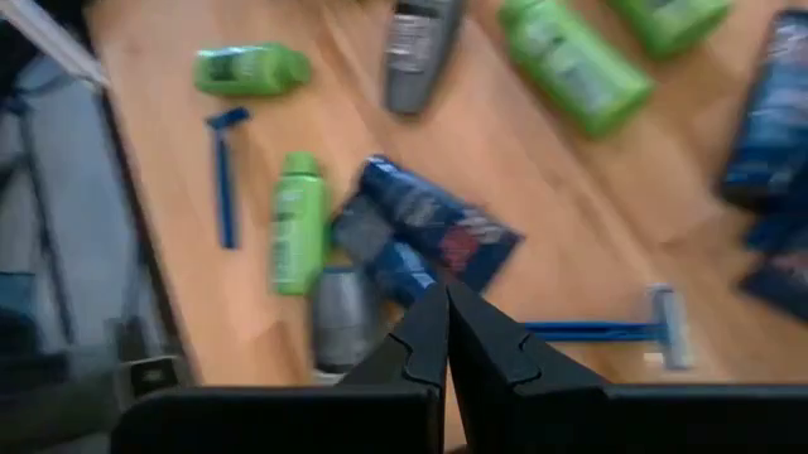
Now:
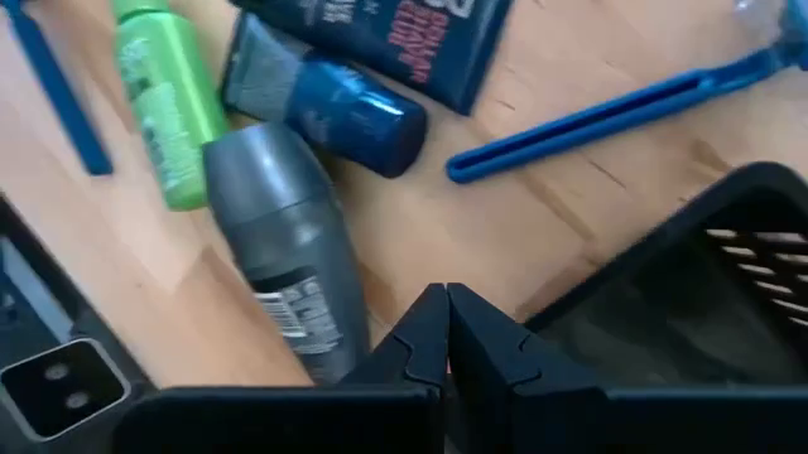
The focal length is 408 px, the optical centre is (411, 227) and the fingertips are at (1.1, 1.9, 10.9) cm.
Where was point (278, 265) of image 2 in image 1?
[338, 358]
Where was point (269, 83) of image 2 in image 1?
[363, 240]
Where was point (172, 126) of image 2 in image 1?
[295, 247]
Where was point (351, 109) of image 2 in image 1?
[407, 280]
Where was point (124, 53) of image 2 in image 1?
[281, 194]
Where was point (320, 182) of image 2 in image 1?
[375, 315]
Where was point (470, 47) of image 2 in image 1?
[487, 262]
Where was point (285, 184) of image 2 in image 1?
[356, 313]
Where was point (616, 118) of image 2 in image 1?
[561, 334]
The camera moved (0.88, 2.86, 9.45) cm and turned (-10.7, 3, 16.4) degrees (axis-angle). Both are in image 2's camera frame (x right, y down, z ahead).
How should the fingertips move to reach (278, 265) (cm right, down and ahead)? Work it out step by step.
In image 1: (338, 358)
Lens distortion: small
Without the rotation = (338, 358) rotated by (10.7, -3, -16.4) degrees = (348, 297)
Parallax in x = 348 - 278 = 70 px
Pixels from centre = 348 - 411 = -63 px
Depth = (focal length * move right - pixels from centre * move ahead) / parallax = (408 * 0.88 - (-63) * 9.45) / 70 = (359.04 - (-595.35)) / 70 = 954.39 / 70 = 13.6 cm
Right of the camera = (x - centre x) * depth / focal length = (278 - 411) * 13.6 / 408 = -4.4 cm
Down from the camera = (y - centre y) * depth / focal length = (265 - 227) * 13.6 / 408 = 1.3 cm
Offset = (right, down, depth) - fingertips = (-4.4, 1.3, 13.6) - (1.1, 1.9, 10.9) = (-5.5, -0.6, 2.7) cm
If I closed now, would that point be between the fingertips? no
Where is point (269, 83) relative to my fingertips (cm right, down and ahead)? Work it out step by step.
In image 1: (363, 240)
Lens distortion: small
Without the rotation = (363, 240) rotated by (10.7, -3, -16.4) degrees = (336, 181)
Parallax in y = 181 - 83 = 98 px
Pixels from centre = 181 - 227 = -46 px
Depth = (focal length * move down - pixels from centre * move ahead) / parallax = (408 * 2.86 - (-46) * 9.45) / 98 = (1166.88 - (-434.7)) / 98 = 1601.58 / 98 = 16.3 cm
Right of the camera = (x - centre x) * depth / focal length = (269 - 411) * 16.3 / 408 = -5.7 cm
Down from the camera = (y - centre y) * depth / focal length = (83 - 227) * 16.3 / 408 = -5.8 cm
Offset = (right, down, depth) - fingertips = (-5.7, -5.8, 16.3) - (1.1, 1.9, 10.9) = (-6.8, -7.7, 5.4) cm
If I closed now, would that point be between the fingertips? no
